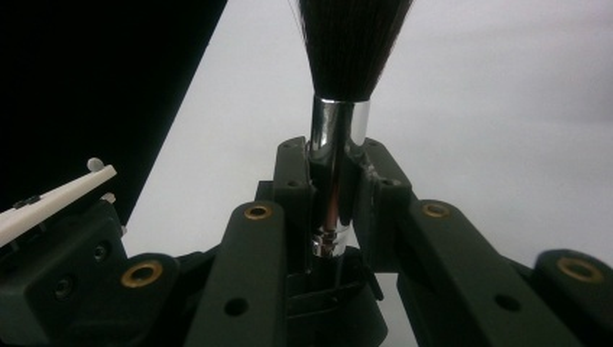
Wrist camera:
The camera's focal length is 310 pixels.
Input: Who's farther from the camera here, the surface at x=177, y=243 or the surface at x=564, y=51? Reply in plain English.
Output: The surface at x=177, y=243 lies farther out.
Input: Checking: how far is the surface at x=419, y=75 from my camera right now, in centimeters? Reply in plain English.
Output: The camera is 21.3 cm from the surface at x=419, y=75.
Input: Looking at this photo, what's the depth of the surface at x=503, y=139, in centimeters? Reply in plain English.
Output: Around 16.6 cm.
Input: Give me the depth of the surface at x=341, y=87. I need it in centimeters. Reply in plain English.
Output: Close to 8.3 cm.
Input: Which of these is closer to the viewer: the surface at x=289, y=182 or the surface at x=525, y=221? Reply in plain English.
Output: The surface at x=289, y=182 is nearer the lens.
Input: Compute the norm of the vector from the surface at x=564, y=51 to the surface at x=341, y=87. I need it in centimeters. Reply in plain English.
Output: Roughly 15.4 cm in a straight line.
